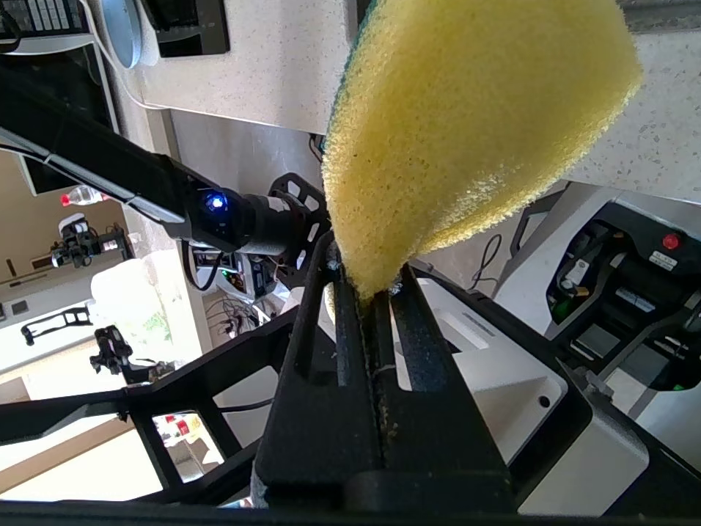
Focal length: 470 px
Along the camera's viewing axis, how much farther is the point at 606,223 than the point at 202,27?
25 centimetres.

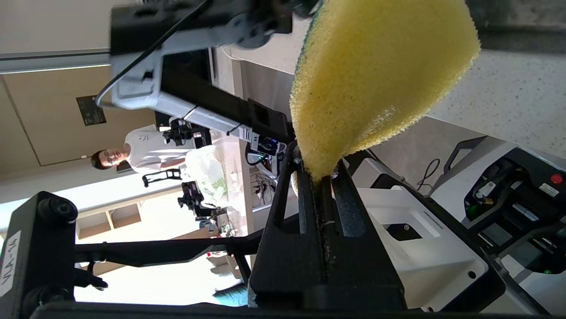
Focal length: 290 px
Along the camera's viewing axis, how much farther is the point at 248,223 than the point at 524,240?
77 centimetres.

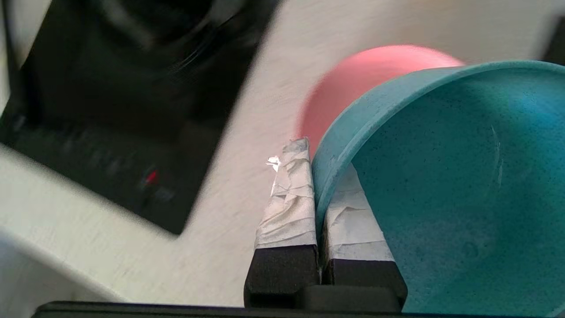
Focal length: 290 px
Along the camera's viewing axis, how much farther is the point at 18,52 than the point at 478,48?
9 centimetres.

